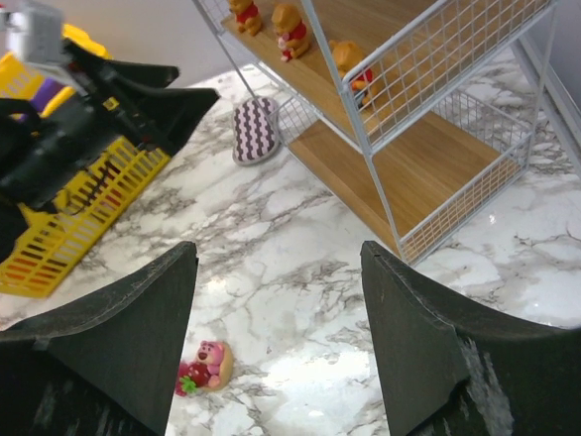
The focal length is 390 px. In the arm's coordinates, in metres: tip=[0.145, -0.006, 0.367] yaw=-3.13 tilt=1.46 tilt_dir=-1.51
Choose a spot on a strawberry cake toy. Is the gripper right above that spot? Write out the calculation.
Strawberry cake toy: pixel (207, 374)
Where the gripper would land: (417, 382)
Gap right in the image: about -0.247 m
Gap up in the image: about 0.021 m
Image right, in the arm's axes = (cos(yaw), sin(yaw)) = (cos(-3.13), sin(-3.13)) = (-1.000, -0.012)
Image up, in the arm's axes = (-sin(yaw), cos(yaw)) = (0.012, -1.000)
Move = gap right * image right + gap up * image up = -0.247 * (-1.000, -0.012) + 0.021 * (0.012, -1.000) = (0.247, -0.018) m
Goal = tip + move = (0.145, -0.006) + (0.247, -0.018) = (0.392, -0.024) m
Length of the move = sqrt(0.247^2 + (-0.018)^2) = 0.248 m
Lined up (within 0.02 m)? 0.248 >= 0.02, so no
